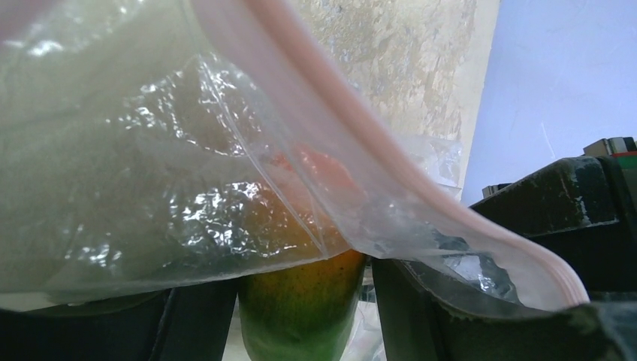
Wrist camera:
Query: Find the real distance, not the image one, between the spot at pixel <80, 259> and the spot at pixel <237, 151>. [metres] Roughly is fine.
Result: 0.06 metres
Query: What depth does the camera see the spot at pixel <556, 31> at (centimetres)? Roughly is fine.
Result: 44 centimetres
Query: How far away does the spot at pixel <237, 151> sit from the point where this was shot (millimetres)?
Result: 129 millimetres
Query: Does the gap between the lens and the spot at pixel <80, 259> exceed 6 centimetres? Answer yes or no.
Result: Yes
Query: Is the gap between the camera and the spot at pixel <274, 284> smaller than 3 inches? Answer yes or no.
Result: No
